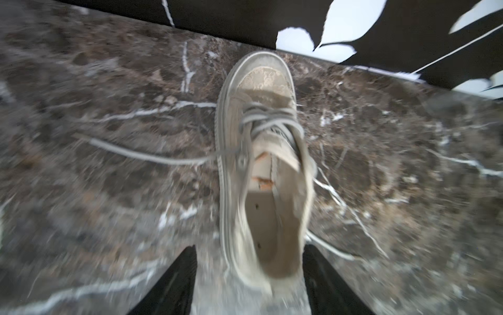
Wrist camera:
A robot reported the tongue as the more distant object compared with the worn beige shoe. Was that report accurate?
no
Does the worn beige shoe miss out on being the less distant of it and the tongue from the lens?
yes
